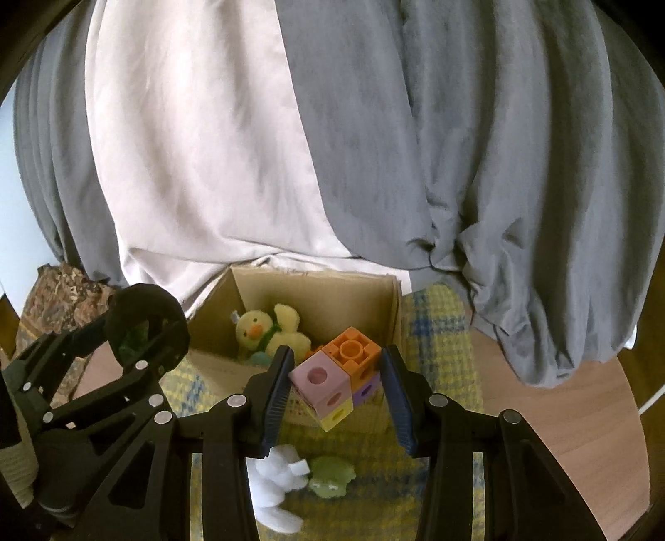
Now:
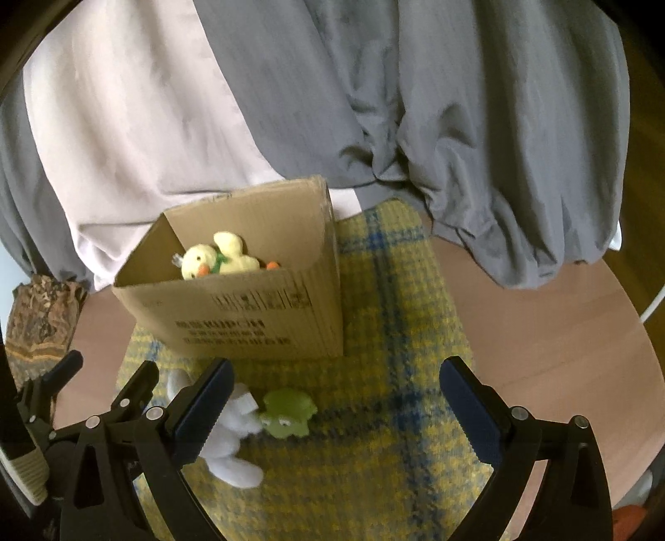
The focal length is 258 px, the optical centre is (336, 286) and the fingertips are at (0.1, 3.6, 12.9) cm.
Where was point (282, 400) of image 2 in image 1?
[330, 467]
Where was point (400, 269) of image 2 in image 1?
[440, 358]
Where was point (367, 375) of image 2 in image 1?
[402, 451]
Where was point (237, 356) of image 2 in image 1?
[288, 420]
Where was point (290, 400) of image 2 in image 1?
[337, 468]
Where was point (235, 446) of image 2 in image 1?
[281, 499]
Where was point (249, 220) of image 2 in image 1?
[316, 300]
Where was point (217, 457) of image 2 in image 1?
[264, 507]
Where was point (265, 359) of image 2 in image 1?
[314, 426]
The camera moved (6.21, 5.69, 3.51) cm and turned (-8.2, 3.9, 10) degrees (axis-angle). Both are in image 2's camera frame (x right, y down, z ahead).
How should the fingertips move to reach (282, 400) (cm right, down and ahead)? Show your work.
Same point in image 1: (330, 467)
Lens distortion: too large to triangulate
Depth by eye ≈ 23.4 cm
Right of the camera ≈ -5.3 cm
Down from the camera ≈ 11.4 cm
Offset = (right, down, depth) − fingertips = (-5.3, 11.4, 23.4) − (0.1, 3.6, 12.9) = (-5.4, 7.8, 10.5) cm
If I closed now, would that point be between the fingertips? no
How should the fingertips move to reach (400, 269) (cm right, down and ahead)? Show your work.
Same point in image 1: (440, 358)
Lens distortion: too large to triangulate
Depth by eye ≈ 36.5 cm
Right of the camera ≈ 9.3 cm
Down from the camera ≈ -2.5 cm
Offset = (right, down, depth) − fingertips = (9.3, -2.5, 36.5) − (0.1, 3.6, 12.9) = (9.2, -6.1, 23.6) cm
If I closed now, would that point be between the fingertips? no
